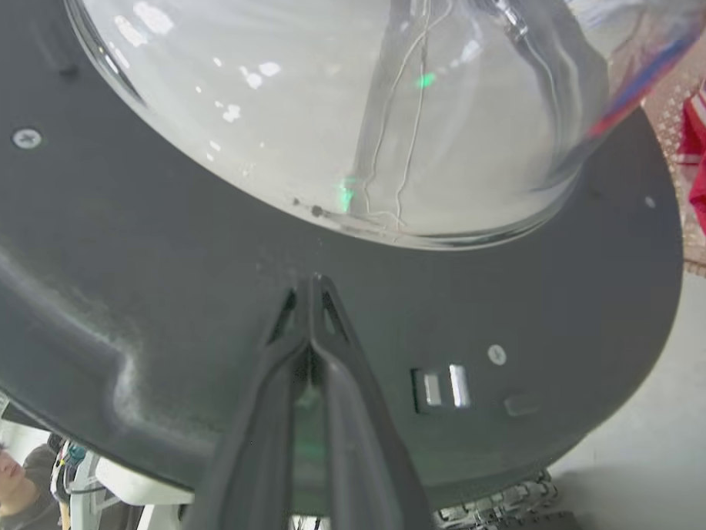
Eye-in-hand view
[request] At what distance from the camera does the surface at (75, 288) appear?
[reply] Close to 105 millimetres.
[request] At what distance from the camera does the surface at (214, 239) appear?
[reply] Close to 132 millimetres.
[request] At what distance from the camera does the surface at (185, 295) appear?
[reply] Close to 119 millimetres.
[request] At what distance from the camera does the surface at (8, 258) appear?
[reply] Close to 100 millimetres.
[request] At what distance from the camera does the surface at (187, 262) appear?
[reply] Close to 124 millimetres.
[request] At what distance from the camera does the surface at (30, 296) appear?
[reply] Close to 99 millimetres.
